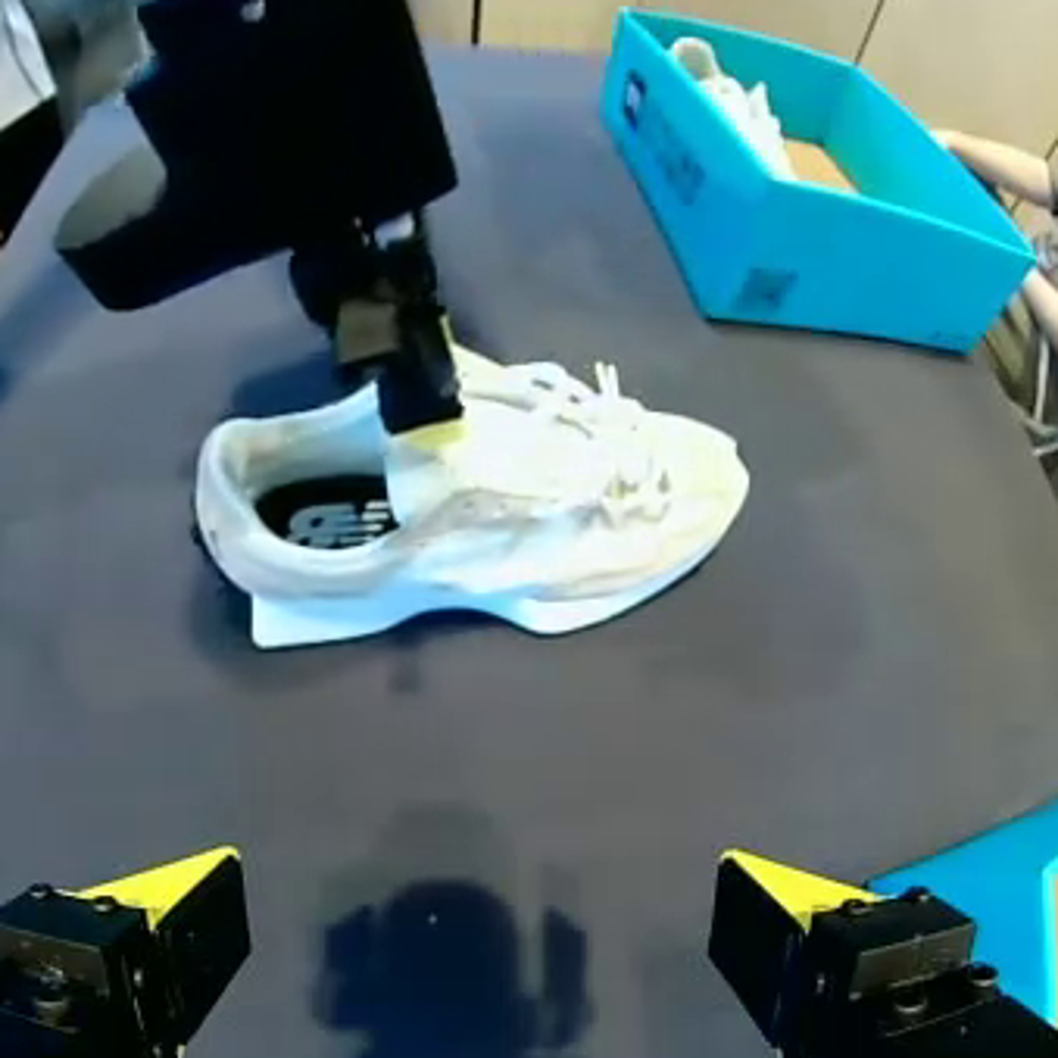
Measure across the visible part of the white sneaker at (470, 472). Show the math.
True size ≈ 12.4 cm
Edges: (464, 350), (478, 609)
Size in the image = √((478 − 464)² + (609 − 350)²) = 259 px
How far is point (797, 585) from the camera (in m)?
0.374
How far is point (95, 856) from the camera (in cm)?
29.7
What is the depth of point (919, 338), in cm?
45.5
